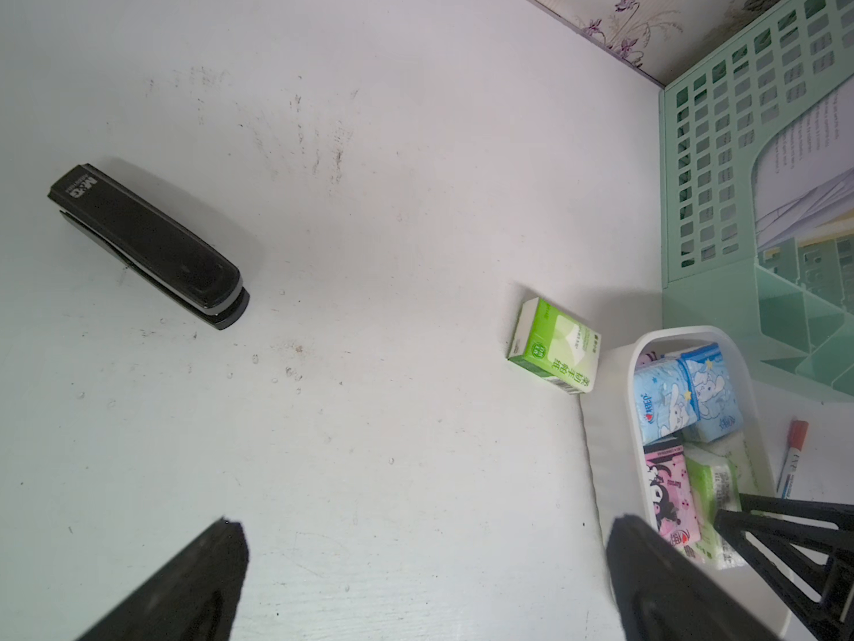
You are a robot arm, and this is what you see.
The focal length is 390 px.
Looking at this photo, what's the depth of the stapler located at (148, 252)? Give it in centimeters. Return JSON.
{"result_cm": 20.4}
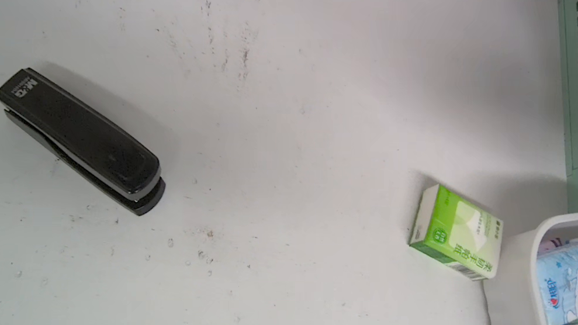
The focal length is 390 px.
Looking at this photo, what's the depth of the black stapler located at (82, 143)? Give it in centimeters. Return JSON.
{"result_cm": 23.4}
